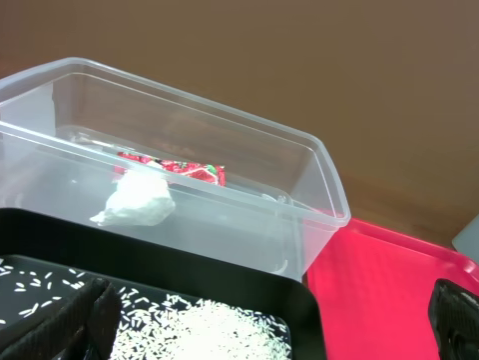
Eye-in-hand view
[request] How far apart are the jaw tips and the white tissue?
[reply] 19.6cm
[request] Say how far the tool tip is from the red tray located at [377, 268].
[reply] 35.1cm
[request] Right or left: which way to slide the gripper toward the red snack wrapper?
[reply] Left
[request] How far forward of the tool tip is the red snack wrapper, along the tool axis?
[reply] 30.9cm
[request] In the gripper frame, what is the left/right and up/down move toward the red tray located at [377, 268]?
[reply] 13.0cm to the right, 20.9cm down
